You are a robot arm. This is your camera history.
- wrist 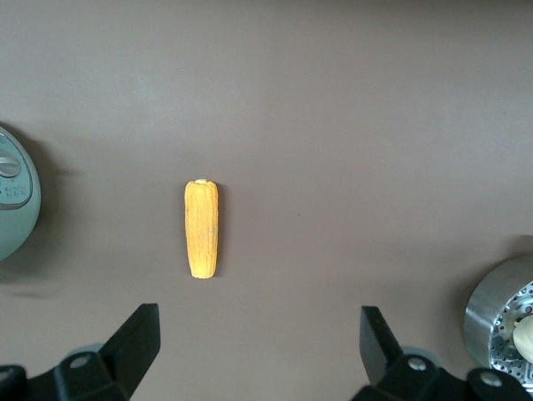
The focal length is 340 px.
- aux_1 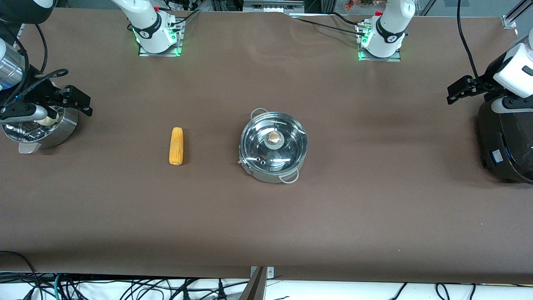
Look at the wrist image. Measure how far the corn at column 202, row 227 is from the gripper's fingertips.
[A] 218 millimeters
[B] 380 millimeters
B
